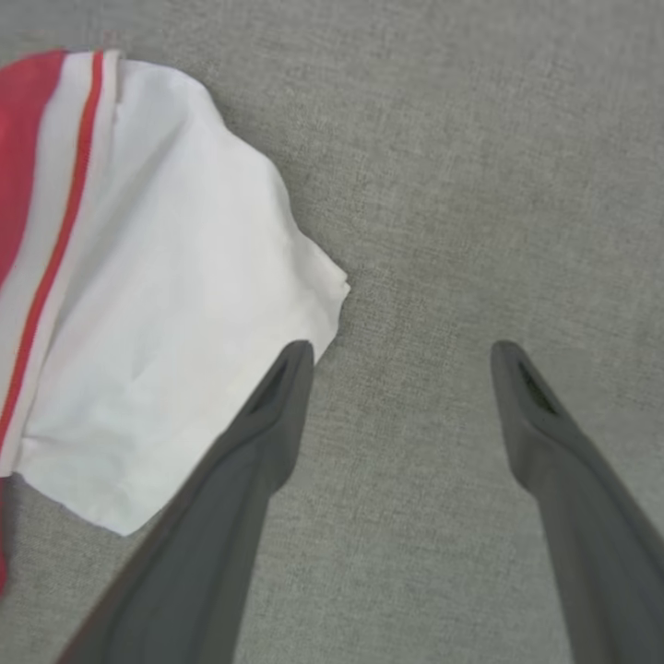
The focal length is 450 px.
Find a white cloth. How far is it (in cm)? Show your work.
Location: (203, 284)
Endpoints: (145, 522), (240, 140)
Size in the image = √((240 - 145)² + (522 - 140)²) = 394 px
Physical size ≈ 14.1 cm
Distance from the camera = focal length × physical size / size in the image = 450 × 14.1 / 394 = 16.1 cm
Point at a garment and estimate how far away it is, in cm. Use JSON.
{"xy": [72, 278], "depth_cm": 14.5}
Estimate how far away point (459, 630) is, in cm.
18.5
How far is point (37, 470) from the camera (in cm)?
15.7
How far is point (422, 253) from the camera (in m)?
0.164
